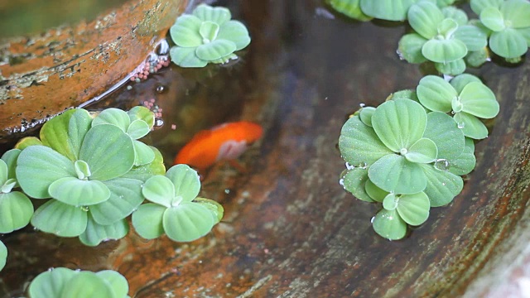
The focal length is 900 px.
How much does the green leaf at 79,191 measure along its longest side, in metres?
~0.033 metres
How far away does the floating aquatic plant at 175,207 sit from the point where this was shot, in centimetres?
~49.4 centimetres
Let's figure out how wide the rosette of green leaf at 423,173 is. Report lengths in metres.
~0.068 metres
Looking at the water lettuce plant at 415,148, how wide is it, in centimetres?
~7.4 centimetres
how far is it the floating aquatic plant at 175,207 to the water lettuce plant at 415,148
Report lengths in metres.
~0.139 metres
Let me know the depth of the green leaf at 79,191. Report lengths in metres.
~0.480 metres
